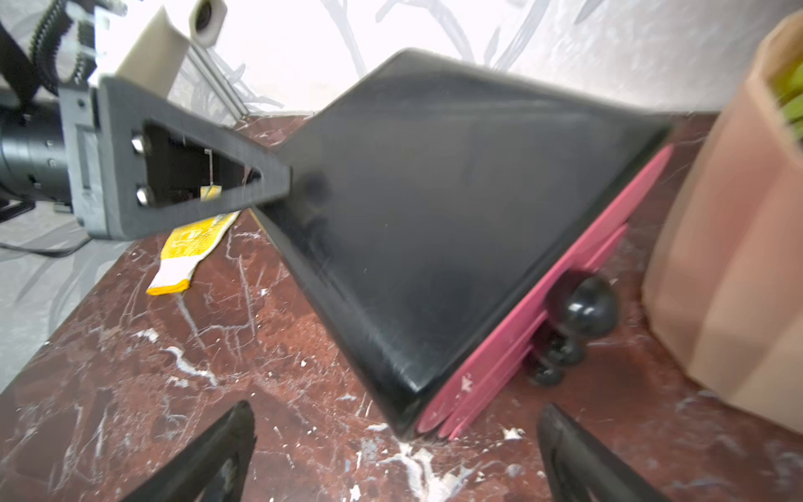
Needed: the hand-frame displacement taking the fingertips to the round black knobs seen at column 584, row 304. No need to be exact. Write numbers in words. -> Eight centimetres to the right, two centimetres up, four centimetres forward
